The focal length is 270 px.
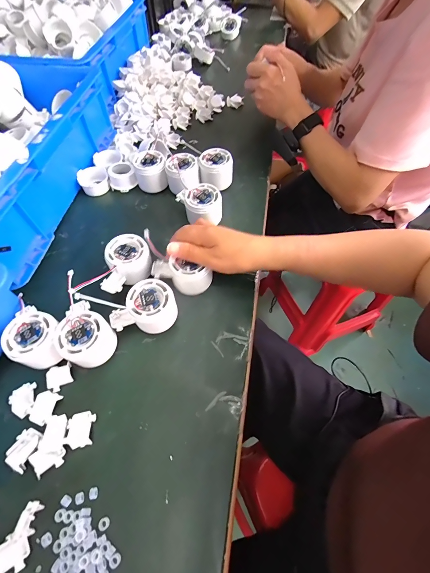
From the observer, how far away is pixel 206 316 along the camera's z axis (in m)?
0.376

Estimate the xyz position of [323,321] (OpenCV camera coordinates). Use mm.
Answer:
(393, 129, 972)

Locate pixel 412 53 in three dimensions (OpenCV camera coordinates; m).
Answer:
(0.273, -0.322, 0.369)

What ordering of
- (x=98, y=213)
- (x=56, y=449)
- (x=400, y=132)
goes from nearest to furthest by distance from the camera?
(x=56, y=449), (x=400, y=132), (x=98, y=213)

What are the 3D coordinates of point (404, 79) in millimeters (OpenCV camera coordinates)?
(278, -304, 392)

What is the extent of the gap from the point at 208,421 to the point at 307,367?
0.876ft

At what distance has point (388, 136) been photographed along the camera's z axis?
40.3 cm

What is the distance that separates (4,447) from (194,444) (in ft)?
0.677

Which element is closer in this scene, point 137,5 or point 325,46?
point 137,5

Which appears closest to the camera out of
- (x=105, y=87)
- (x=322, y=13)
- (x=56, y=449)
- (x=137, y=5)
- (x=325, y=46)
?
(x=56, y=449)

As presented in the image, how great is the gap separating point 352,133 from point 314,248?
13.76 inches

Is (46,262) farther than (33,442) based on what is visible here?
Yes

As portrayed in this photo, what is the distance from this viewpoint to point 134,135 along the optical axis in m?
0.562

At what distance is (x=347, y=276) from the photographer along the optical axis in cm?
34.4

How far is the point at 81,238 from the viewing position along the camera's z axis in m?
0.449

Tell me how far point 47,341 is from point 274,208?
0.722 metres

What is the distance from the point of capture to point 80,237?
1.477 feet

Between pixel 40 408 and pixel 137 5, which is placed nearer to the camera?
pixel 40 408

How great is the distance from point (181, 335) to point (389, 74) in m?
0.500

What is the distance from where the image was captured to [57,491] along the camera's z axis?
27.7 cm

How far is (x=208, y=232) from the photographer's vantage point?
1.146 ft

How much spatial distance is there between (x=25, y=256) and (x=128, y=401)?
26.6cm

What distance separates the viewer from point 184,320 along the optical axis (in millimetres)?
371
